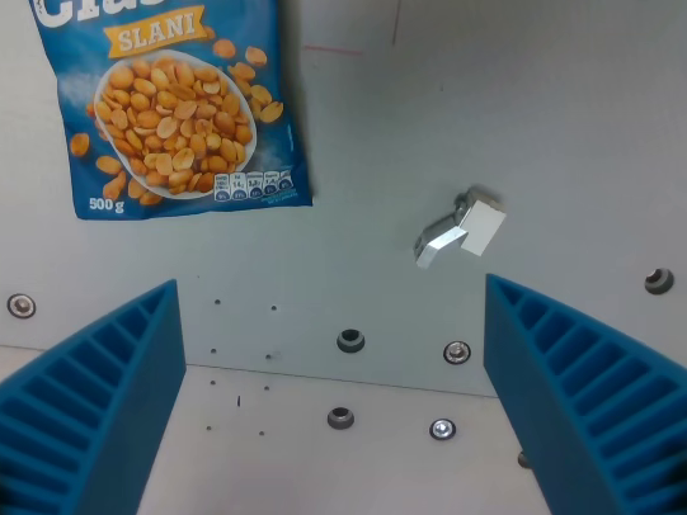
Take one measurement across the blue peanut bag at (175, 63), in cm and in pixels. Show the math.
True size: about 10.4 cm
Edge pixels: (58, 81), (279, 49)
Size in pixels = sqrt((279 - 58)^2 + (81 - 49)^2) = 223 px
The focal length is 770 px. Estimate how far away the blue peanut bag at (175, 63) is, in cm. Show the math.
Distance = focal length * true size / size in pixels = 770 * 10.4 / 223 = 35.9 cm
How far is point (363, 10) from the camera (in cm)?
35.1
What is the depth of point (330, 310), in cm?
41.6
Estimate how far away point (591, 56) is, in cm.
36.0
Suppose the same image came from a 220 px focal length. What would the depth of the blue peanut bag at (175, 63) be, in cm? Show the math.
Distance = focal length * true size / size in pixels = 220 * 10.4 / 223 = 10.3 cm
